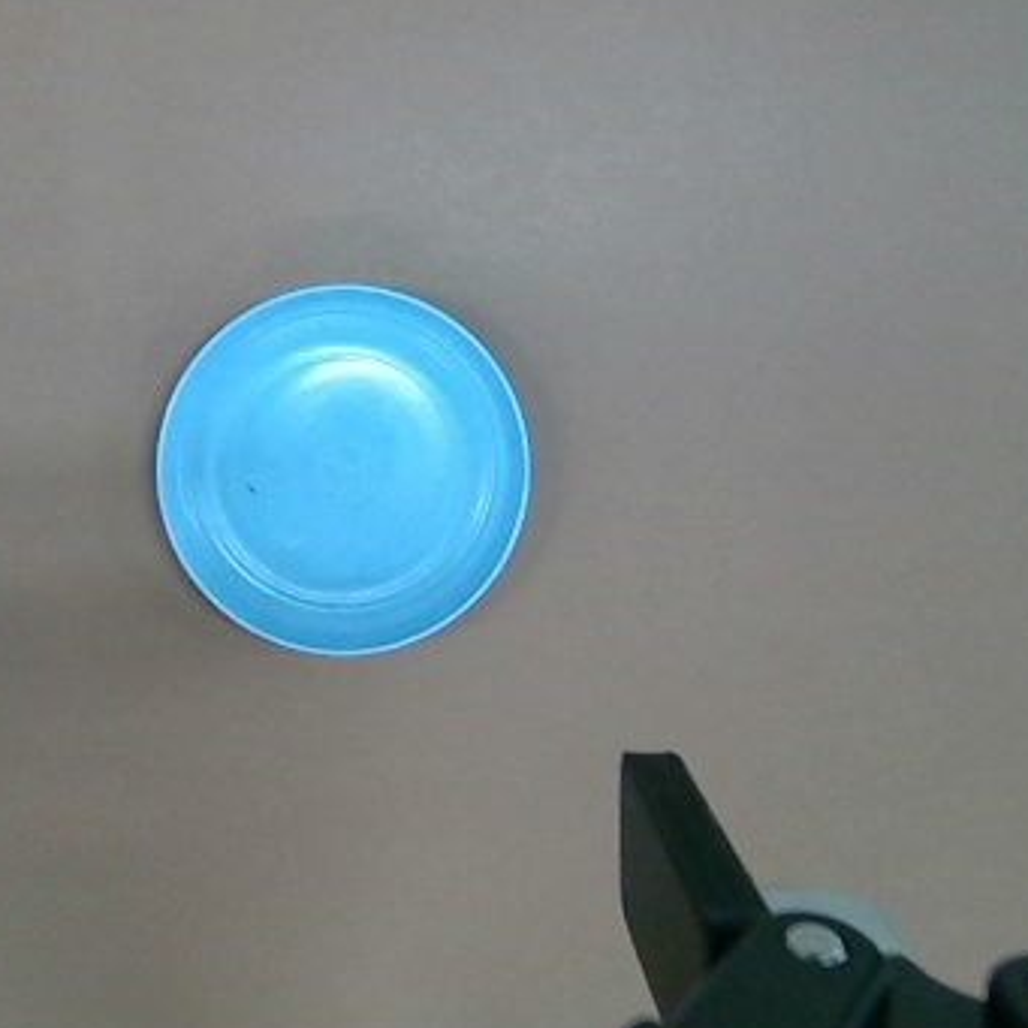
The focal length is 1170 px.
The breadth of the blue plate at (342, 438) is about 197 mm.
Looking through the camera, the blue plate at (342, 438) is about 640 mm away.
